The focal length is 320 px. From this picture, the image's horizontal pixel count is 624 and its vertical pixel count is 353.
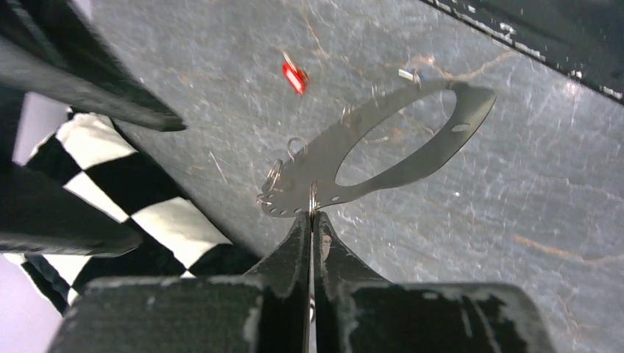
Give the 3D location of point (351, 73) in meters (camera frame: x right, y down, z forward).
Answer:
(0.042, -0.128, 0.392)

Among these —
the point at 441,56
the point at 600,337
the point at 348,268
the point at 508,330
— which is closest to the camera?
the point at 508,330

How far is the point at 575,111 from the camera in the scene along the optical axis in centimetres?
29.6

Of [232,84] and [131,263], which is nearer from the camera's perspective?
[232,84]

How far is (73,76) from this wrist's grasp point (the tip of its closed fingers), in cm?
10.3

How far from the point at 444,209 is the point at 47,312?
0.768 meters

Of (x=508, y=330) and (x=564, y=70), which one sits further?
(x=564, y=70)

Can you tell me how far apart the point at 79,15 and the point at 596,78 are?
0.375 m

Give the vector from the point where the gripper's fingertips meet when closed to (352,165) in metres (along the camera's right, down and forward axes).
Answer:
(0.051, -0.035, 0.300)

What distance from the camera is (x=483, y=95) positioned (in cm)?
32.9

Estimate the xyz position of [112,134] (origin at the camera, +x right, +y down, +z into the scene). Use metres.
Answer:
(-0.453, -0.095, 0.701)

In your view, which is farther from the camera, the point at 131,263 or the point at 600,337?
the point at 131,263

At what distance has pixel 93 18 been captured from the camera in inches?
24.26

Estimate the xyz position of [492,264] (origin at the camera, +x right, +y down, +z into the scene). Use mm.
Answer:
(223, 110, 401)

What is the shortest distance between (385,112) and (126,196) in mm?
514

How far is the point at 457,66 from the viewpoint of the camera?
0.331 metres

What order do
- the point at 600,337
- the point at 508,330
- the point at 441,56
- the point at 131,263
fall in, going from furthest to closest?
the point at 131,263 → the point at 600,337 → the point at 441,56 → the point at 508,330

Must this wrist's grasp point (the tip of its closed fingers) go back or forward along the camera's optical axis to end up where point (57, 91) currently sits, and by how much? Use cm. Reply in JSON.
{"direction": "back", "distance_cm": 5.3}

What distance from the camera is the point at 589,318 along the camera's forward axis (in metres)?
0.368

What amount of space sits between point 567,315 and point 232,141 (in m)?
0.535

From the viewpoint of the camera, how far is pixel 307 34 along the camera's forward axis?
401mm

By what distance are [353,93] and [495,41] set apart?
0.532ft

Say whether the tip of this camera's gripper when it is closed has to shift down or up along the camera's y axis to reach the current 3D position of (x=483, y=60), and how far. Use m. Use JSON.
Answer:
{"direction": "up", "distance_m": 0.136}

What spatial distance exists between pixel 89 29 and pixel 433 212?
393mm

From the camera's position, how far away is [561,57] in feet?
0.932

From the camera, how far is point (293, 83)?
433mm

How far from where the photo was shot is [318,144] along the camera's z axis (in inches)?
19.00
